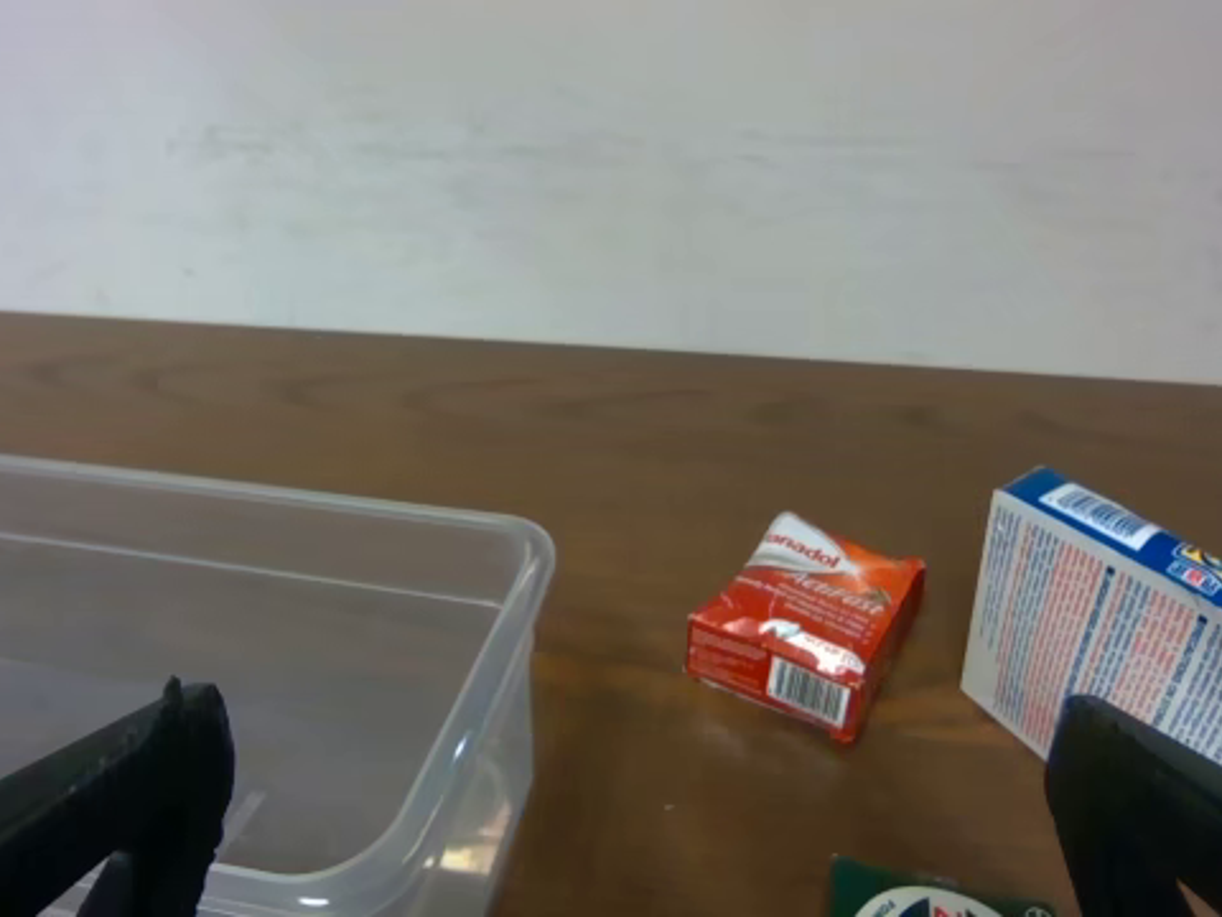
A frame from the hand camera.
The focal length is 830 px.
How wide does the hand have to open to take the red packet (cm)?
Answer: roughly 6.6 centimetres
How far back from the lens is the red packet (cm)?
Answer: roughly 30.9 centimetres
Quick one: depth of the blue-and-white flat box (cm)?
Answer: roughly 22.5 centimetres
